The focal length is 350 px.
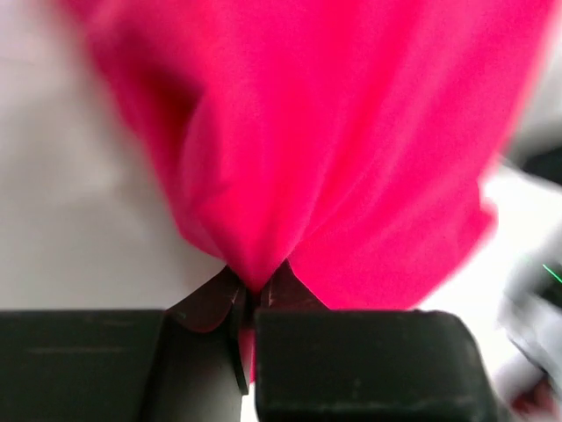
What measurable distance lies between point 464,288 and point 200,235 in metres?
0.354

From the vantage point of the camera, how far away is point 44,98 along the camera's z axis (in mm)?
92

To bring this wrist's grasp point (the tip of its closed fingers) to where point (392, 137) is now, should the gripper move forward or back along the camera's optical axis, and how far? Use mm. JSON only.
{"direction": "forward", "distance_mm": 26}

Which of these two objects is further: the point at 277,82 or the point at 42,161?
the point at 277,82

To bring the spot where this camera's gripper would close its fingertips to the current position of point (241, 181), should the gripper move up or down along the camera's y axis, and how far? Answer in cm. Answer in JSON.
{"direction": "up", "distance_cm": 2.9}

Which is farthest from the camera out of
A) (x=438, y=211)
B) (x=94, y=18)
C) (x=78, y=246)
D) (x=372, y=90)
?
(x=438, y=211)

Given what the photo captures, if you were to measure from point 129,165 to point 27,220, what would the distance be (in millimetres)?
34

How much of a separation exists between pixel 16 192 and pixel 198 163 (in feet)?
0.177

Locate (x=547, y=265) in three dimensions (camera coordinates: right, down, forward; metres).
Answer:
(0.447, 0.084, 0.558)

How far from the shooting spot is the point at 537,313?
0.558 meters

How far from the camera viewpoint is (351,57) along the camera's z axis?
14.3 cm

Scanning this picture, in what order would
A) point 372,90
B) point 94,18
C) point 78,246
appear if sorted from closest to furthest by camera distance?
point 94,18 → point 78,246 → point 372,90

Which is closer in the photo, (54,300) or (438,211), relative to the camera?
(54,300)

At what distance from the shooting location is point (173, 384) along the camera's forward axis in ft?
0.131

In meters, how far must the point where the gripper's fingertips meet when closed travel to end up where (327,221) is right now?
0.044

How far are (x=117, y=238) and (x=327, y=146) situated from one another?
0.092 meters

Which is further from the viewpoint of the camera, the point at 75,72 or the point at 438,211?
the point at 438,211

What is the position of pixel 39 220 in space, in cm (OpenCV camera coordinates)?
(-7.2, 0.2, 10.5)

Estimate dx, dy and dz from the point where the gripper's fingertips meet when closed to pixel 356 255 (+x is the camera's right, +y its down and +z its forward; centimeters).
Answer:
(5.3, 0.7, 5.3)

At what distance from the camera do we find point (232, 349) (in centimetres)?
6.1

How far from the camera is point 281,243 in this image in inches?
5.04

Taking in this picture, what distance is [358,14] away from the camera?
5.37 inches

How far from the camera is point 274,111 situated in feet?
0.421

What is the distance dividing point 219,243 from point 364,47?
10.2 cm

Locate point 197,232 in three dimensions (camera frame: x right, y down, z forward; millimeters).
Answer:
(-30, 7, 132)

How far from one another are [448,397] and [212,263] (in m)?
0.131

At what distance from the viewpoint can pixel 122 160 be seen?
0.111 metres
